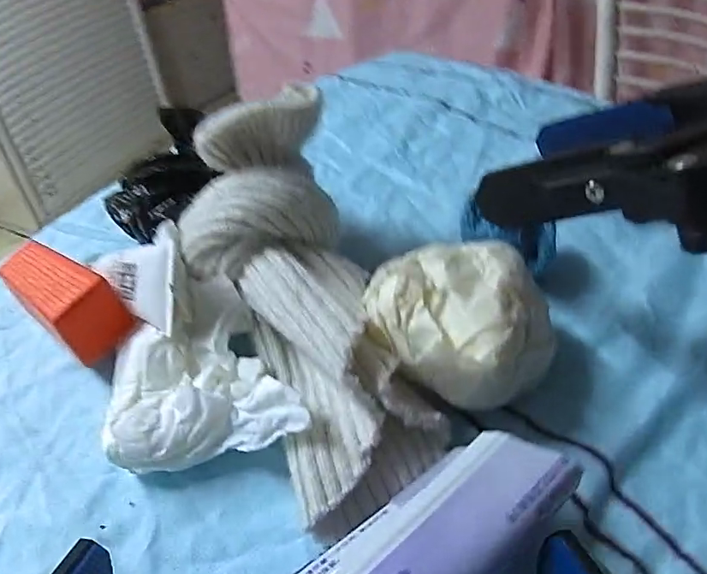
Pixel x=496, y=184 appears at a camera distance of 0.16 m.
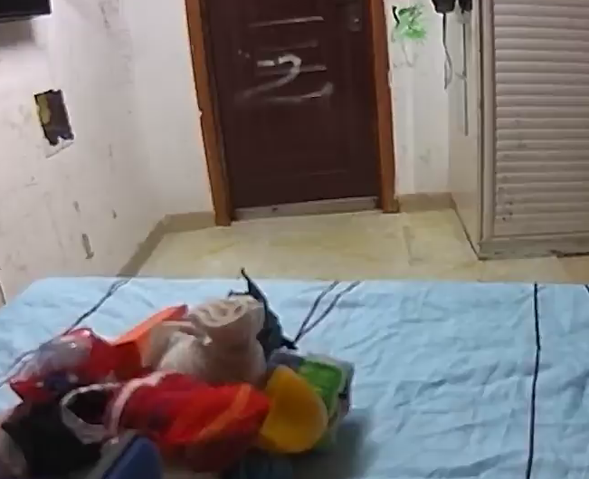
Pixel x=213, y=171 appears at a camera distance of 2.76 m.
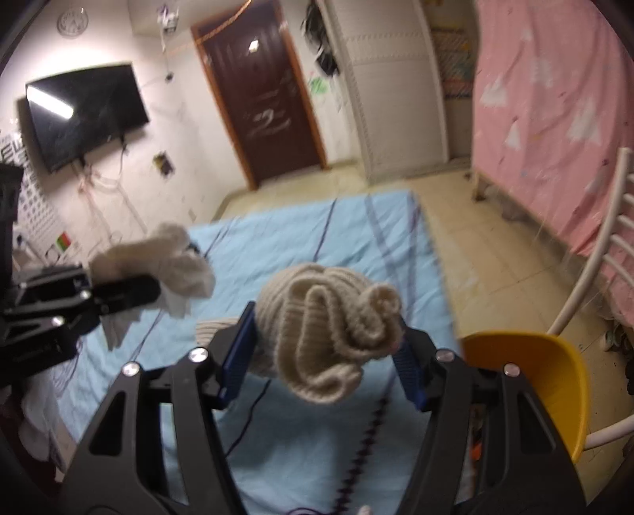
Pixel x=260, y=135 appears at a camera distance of 2.31 m.
